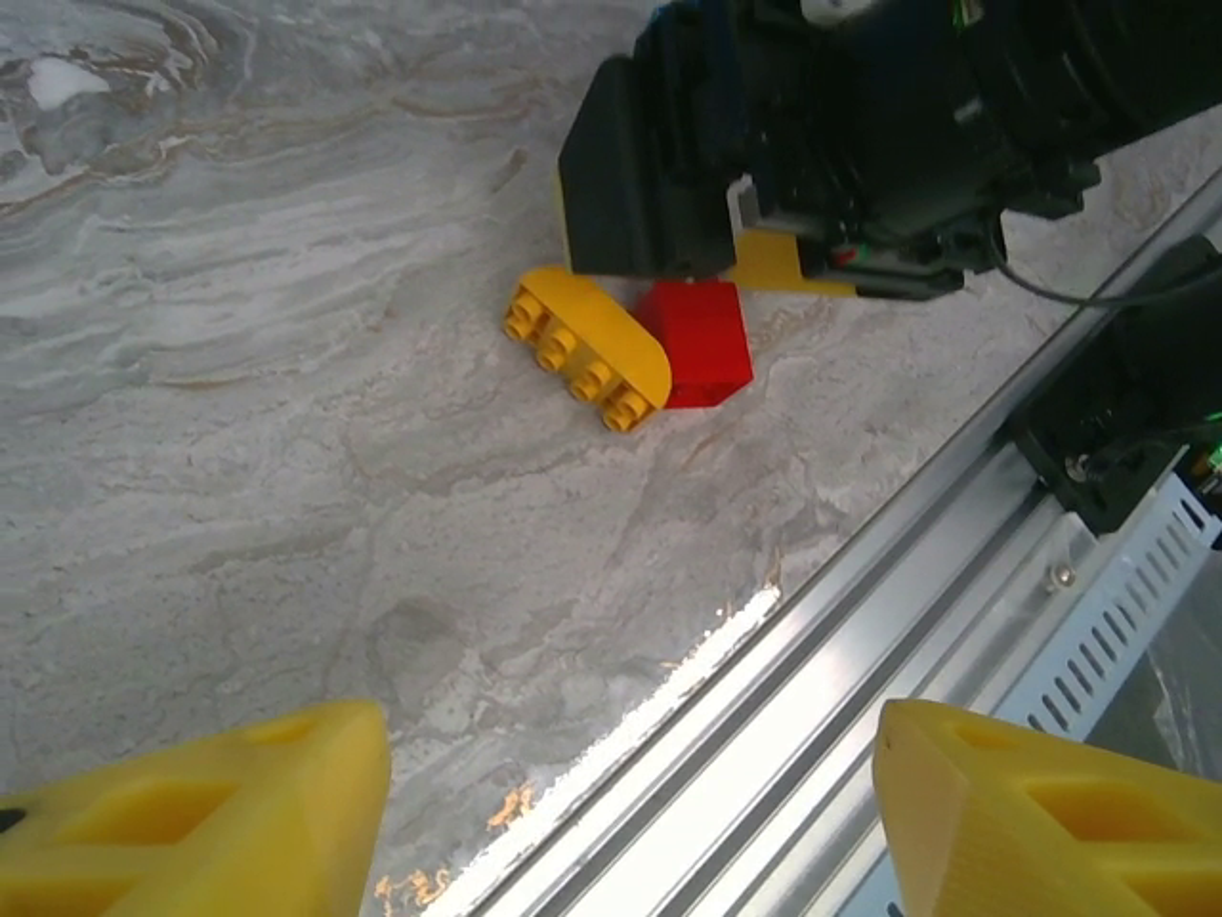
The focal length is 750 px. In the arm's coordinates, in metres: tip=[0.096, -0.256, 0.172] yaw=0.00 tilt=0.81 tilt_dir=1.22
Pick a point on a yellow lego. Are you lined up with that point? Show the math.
Yellow lego: pixel (583, 335)
Going straight down, the gripper lands at: (460, 713)
Error right in the picture ≈ 0.027 m
Error up in the picture ≈ 0.119 m
Picture right, in the arm's axes = (cos(yaw), sin(yaw)) = (cos(0.00), sin(0.00)) = (1.000, 0.000)
Picture up, in the arm's axes = (-sin(yaw), cos(yaw)) = (0.000, 1.000)
Move = error right × picture right + error up × picture up = 0.027 × (1.000, 0.000) + 0.119 × (0.000, 1.000) = (0.027, 0.119) m
New position = tip + move = (0.096, -0.256) + (0.027, 0.119) = (0.123, -0.137) m
Length of the move = √(0.027² + 0.119²) = 0.122 m
Lined up (within 0.02 m)? 0.122 ≥ 0.02, so no
